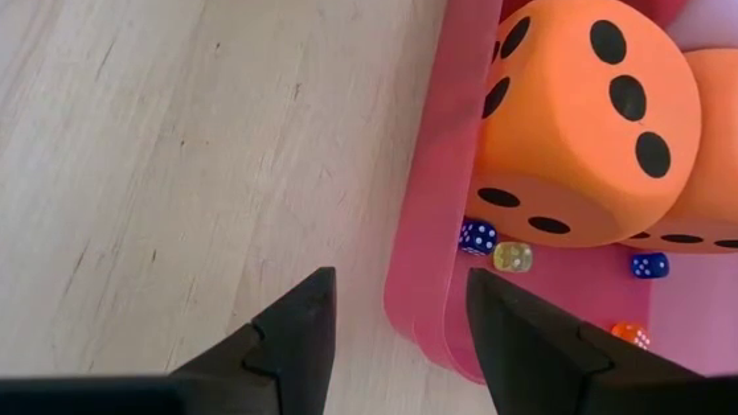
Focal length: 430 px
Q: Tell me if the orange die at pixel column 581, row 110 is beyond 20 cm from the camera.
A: no
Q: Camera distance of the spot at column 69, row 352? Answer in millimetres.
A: Roughly 148 mm from the viewpoint.
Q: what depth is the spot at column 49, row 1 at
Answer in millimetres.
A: Around 167 mm.
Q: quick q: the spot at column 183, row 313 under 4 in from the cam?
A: no
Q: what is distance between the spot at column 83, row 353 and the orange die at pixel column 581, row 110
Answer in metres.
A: I'd say 0.190 m.
